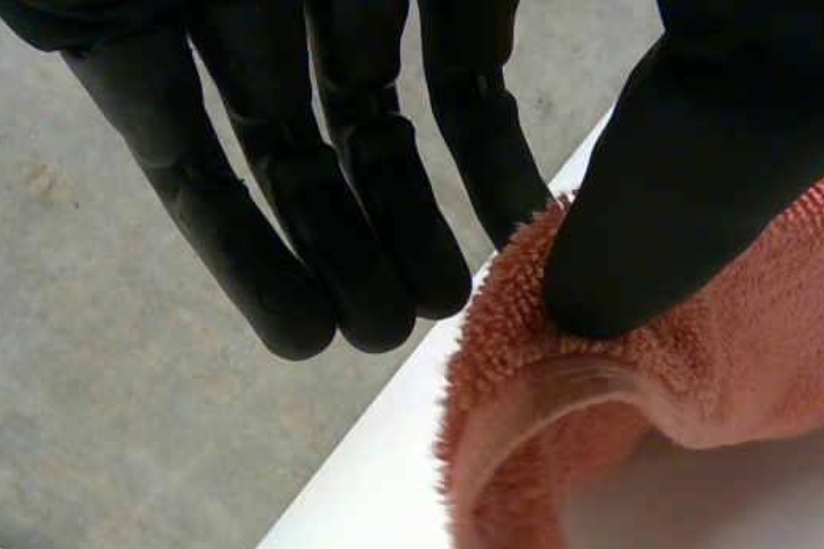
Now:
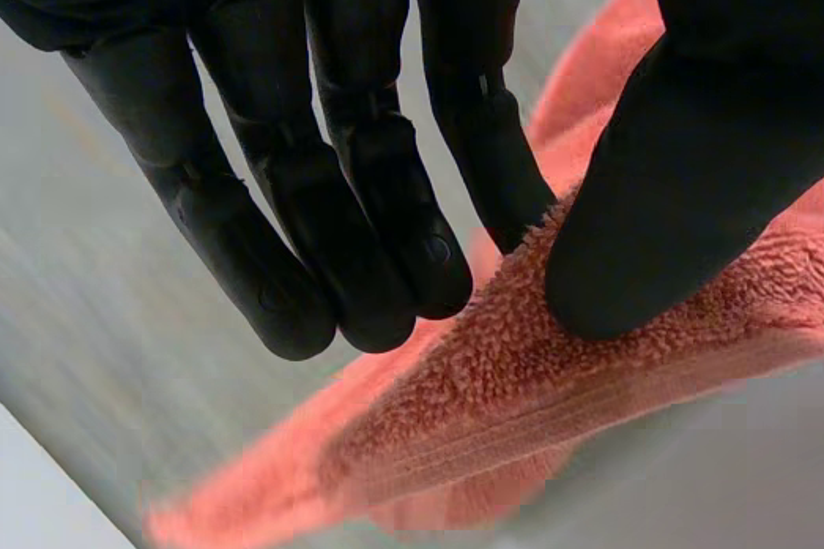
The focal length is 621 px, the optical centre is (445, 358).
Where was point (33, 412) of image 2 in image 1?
out of view
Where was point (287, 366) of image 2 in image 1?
[94, 335]
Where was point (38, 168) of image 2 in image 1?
out of view
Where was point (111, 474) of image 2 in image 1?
out of view
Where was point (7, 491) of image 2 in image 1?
out of view
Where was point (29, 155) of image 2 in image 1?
out of view
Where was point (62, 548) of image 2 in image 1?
out of view
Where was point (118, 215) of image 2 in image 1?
out of view
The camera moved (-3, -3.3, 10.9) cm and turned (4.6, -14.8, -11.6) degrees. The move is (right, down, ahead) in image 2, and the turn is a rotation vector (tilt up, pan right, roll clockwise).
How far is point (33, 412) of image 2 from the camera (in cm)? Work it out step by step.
Match in image 1: out of view, so can't triangulate
Estimated depth ~ 58.2 cm
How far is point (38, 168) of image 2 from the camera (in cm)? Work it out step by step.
Match in image 1: out of view, so can't triangulate
Estimated depth ~ 55.2 cm
